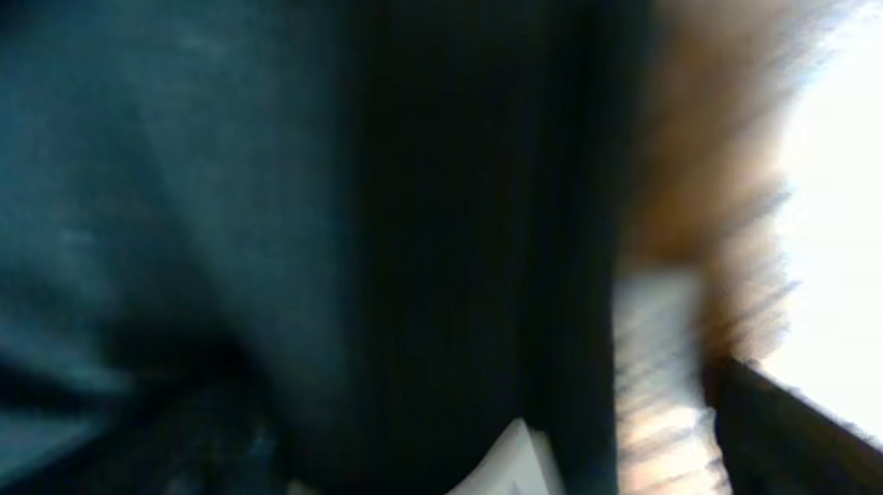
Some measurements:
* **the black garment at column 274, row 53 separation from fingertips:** 6 centimetres
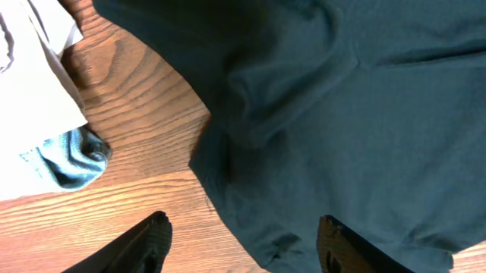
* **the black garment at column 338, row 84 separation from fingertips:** 13 centimetres
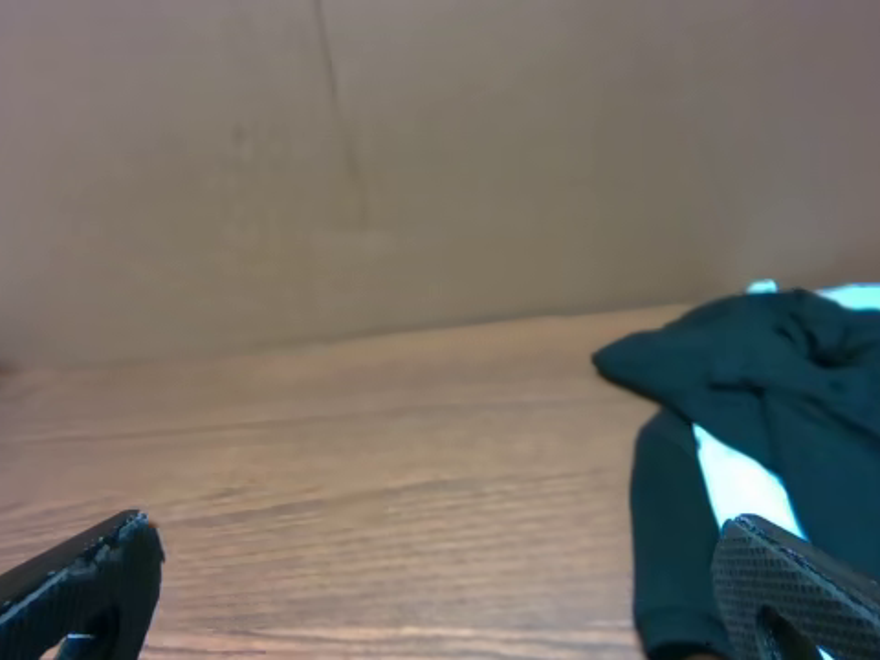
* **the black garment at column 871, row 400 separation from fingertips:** 39 centimetres
